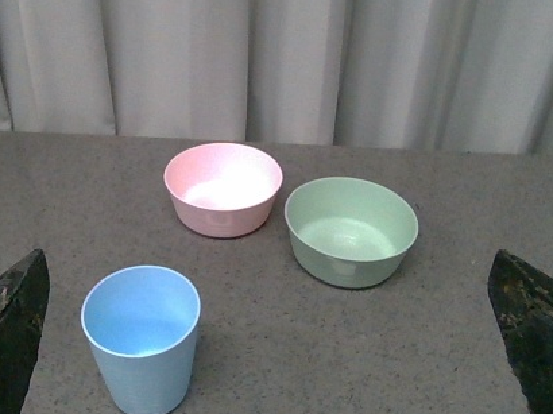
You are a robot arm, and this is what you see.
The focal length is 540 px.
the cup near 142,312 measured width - 7.2 cm
